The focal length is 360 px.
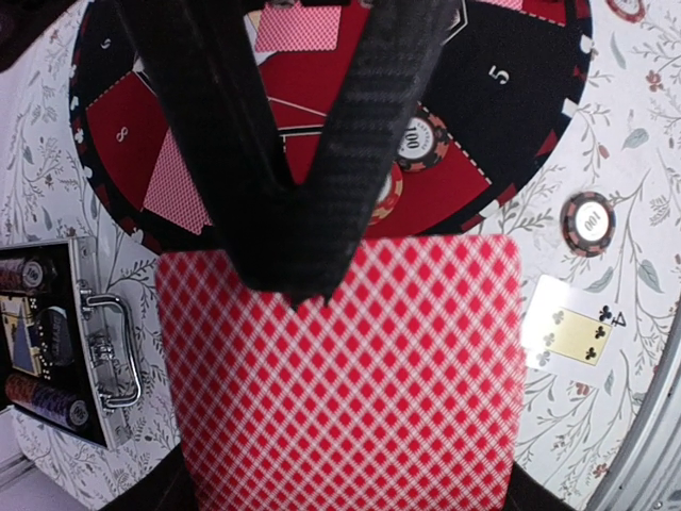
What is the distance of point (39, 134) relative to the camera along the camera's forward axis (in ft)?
0.975

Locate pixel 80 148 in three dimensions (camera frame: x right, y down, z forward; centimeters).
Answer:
(-24.8, -9.8, 28.0)

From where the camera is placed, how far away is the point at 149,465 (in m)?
0.294

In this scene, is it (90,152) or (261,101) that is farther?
(90,152)

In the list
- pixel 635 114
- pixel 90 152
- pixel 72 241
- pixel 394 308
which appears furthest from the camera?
pixel 90 152

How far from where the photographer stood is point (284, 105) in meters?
0.238

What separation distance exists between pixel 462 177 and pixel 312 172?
0.194m

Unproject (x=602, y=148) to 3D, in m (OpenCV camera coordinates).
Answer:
(0.183, -0.070, 0.198)

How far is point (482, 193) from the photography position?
21.7 centimetres

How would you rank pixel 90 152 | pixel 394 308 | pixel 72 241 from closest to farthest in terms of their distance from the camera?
1. pixel 394 308
2. pixel 72 241
3. pixel 90 152

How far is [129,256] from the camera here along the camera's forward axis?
0.275m

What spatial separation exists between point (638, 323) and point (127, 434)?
18.12 inches

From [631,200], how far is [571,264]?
0.068 metres

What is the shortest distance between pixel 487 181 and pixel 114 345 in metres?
0.340

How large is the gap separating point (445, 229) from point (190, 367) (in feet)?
0.630

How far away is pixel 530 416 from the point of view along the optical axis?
22.0 centimetres

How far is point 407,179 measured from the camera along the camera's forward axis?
226mm

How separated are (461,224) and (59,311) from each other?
368mm

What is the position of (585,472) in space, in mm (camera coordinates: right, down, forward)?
(204, 182, 211)

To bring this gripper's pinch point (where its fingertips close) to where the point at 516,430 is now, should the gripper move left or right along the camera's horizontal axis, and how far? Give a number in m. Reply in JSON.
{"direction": "right", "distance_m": 0.031}

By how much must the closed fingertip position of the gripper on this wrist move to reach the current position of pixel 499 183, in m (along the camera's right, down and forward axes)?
(0.103, -0.094, 0.120)

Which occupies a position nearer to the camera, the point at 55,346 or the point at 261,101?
the point at 261,101

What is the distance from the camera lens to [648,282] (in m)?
0.196

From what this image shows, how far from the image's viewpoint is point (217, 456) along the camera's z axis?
59 millimetres

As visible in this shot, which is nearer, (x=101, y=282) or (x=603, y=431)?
(x=603, y=431)

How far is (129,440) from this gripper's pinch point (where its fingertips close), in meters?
0.328

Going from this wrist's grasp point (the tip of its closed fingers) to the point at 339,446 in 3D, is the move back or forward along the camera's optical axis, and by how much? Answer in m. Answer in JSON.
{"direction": "back", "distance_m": 0.038}
